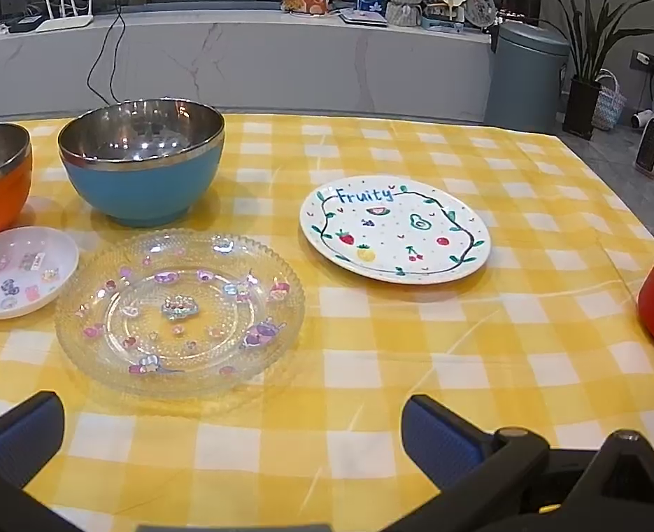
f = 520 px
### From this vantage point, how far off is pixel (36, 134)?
about 495 millimetres

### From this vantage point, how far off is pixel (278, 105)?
about 1646 millimetres

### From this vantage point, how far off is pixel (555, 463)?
about 86 millimetres

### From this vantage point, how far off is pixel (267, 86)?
about 1603 millimetres

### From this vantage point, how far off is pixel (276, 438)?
about 238 millimetres

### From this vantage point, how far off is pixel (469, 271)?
about 338 millimetres

